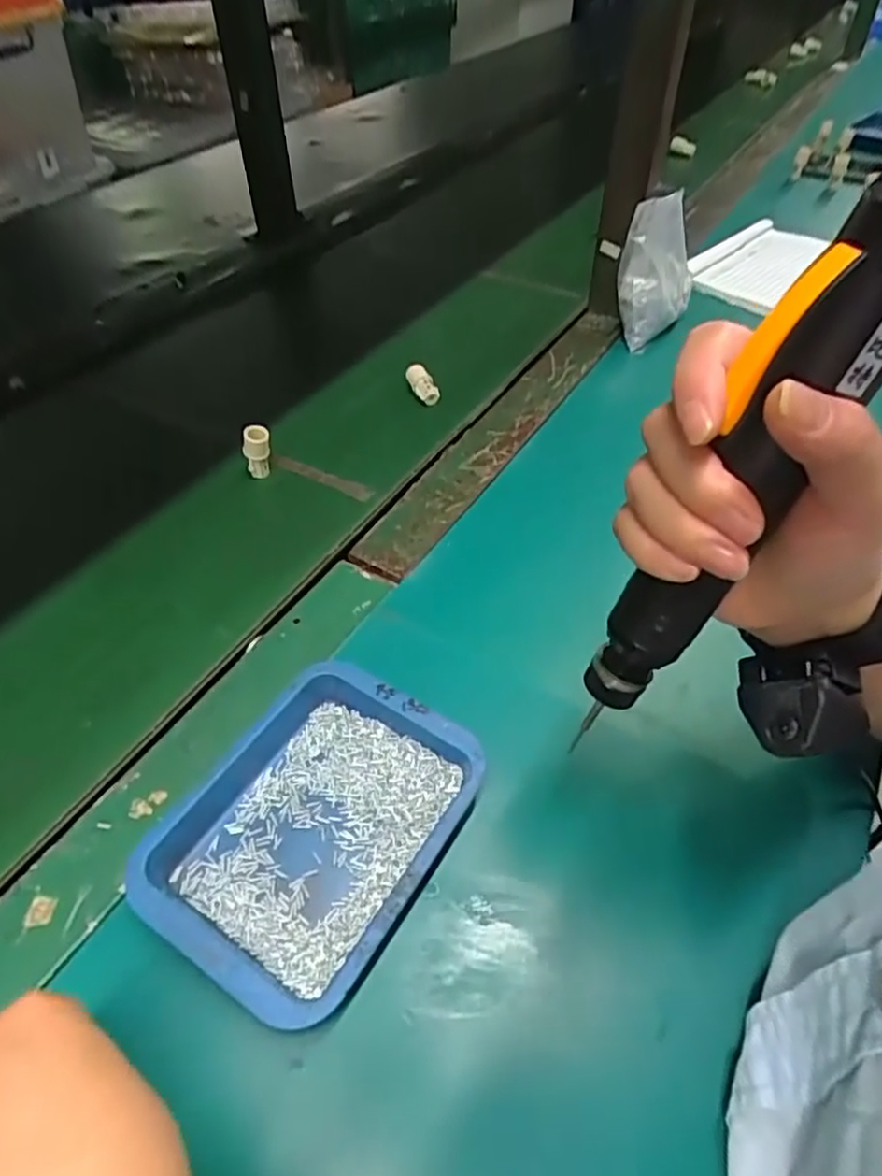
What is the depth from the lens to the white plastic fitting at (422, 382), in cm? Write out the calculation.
Edge pixels: (411, 364), (434, 405)
Actual span parallel to the image plane ≈ 4.4 cm
Apparent span = sqrt((434 - 411)^2 + (405 - 364)^2) = 47 px
Focal length ≈ 680 px
Distance = focal length * actual span / apparent span = 680 * 4.4 / 47 = 63.7 cm
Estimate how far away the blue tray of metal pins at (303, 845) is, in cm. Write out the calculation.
Edge pixels: (425, 706), (205, 975)
Actual span parallel to the image plane ≈ 17.7 cm
Apparent span = sqrt((425 - 205)^2 + (975 - 706)^2) = 348 px
Distance = focal length * actual span / apparent span = 680 * 17.7 / 348 = 34.6 cm
